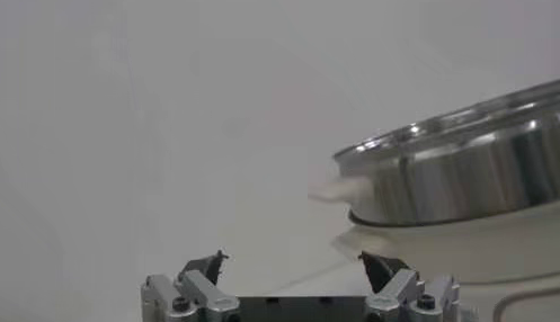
Depth comparison of pixel column 444, row 264 and pixel column 247, row 140: the farther is pixel column 247, row 140.
The distance between the lens and pixel column 140, row 39 is twenty-four inches.
The estimated distance from pixel column 247, row 140 to pixel column 166, row 0 is ten inches.
The estimated distance from pixel column 201, row 141 to pixel column 241, row 2 is ten inches.
